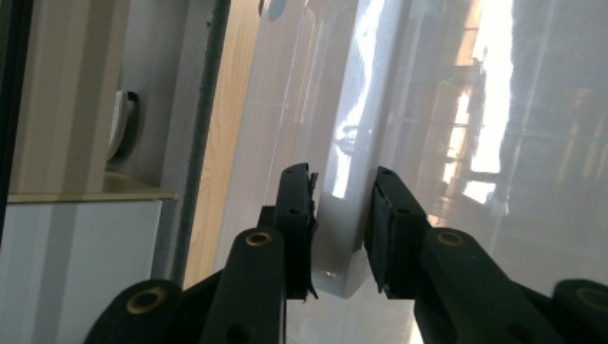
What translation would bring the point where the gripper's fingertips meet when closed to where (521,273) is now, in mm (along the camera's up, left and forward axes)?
(-71, -156, 123)

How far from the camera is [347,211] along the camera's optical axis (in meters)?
0.095

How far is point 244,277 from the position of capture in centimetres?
6.4

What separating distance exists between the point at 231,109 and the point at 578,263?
0.402m

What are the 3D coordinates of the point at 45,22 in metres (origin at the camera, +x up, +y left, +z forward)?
(0.488, 0.849, 1.011)

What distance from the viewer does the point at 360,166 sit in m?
0.094

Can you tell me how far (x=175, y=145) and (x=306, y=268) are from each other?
5.136 feet

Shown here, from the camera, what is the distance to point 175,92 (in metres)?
1.533

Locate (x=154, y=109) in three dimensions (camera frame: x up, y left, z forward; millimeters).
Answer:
(324, 791, 1629)

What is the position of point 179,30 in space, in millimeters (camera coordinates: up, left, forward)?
(701, 622, 1543)

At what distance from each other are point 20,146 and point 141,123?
0.697 m

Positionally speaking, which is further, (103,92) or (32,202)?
(103,92)

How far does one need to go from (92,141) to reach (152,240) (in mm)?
514

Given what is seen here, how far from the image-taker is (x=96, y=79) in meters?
1.152

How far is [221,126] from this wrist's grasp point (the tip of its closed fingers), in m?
0.368

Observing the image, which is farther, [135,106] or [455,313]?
[135,106]

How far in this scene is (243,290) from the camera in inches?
2.38

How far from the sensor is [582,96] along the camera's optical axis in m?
0.221

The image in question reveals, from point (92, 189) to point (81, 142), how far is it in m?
0.189

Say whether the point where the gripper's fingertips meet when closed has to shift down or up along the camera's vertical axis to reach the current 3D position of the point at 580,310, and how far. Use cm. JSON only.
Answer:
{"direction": "down", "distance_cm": 1.8}

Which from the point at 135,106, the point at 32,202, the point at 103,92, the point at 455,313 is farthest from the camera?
the point at 135,106

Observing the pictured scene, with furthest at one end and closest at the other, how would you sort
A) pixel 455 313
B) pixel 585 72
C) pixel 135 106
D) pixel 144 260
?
pixel 135 106 > pixel 144 260 > pixel 585 72 > pixel 455 313

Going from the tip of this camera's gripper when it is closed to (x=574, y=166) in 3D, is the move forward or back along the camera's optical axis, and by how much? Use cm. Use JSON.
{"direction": "forward", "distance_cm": 10.9}

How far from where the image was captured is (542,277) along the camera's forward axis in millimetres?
230

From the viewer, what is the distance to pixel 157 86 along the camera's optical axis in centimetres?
162.9

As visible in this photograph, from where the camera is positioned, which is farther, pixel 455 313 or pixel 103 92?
pixel 103 92

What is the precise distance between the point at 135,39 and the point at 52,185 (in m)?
1.053
